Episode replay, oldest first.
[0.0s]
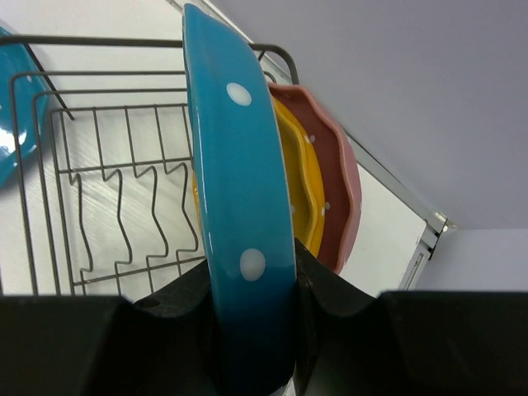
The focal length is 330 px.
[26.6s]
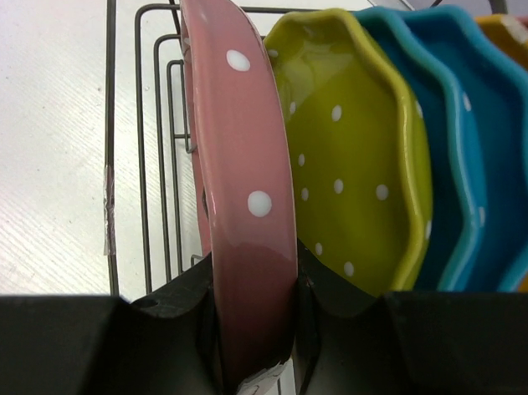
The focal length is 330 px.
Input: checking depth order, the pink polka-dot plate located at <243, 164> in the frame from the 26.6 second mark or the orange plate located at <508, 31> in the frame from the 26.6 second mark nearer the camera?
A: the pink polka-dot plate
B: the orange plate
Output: A
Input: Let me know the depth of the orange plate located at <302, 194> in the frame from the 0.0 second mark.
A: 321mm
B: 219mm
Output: B
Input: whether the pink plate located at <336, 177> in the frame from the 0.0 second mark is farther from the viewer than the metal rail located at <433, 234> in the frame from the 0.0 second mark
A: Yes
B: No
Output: B
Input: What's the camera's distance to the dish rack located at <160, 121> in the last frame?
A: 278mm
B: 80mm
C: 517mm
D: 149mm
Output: A
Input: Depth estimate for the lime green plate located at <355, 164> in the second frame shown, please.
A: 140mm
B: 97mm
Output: A
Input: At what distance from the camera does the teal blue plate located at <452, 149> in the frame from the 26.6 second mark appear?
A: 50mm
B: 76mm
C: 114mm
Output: C
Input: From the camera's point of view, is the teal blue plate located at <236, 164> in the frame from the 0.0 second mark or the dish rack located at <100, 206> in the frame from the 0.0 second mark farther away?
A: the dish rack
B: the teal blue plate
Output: A
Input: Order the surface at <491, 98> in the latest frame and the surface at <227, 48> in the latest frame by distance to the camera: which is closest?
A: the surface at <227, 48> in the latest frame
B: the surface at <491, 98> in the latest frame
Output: A
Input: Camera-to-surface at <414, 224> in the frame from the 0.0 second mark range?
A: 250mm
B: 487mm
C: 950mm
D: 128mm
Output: B
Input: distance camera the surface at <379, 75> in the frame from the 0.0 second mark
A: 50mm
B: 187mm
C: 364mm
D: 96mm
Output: C
